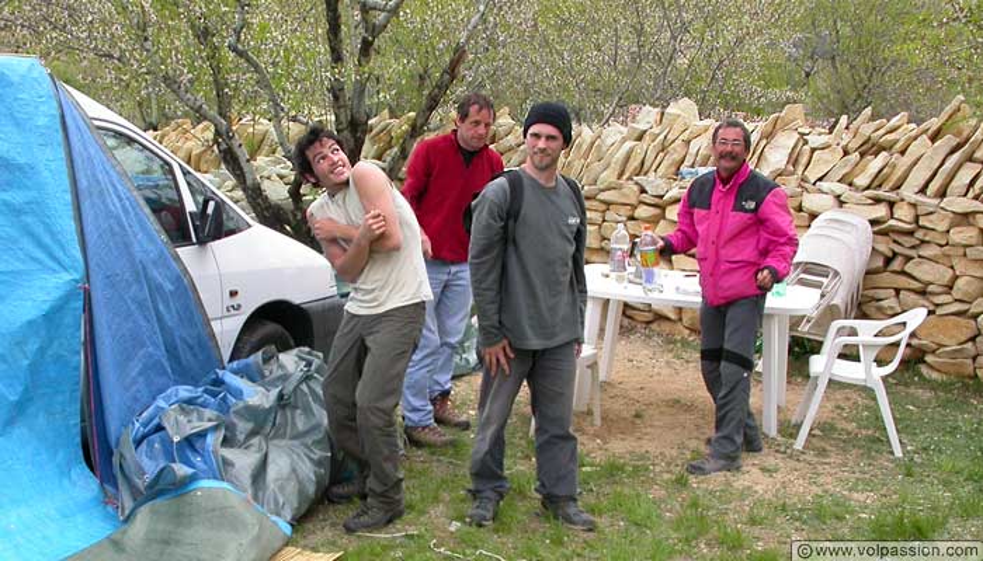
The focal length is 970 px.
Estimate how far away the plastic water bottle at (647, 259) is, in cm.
561.9
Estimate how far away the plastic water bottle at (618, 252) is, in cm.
599.6
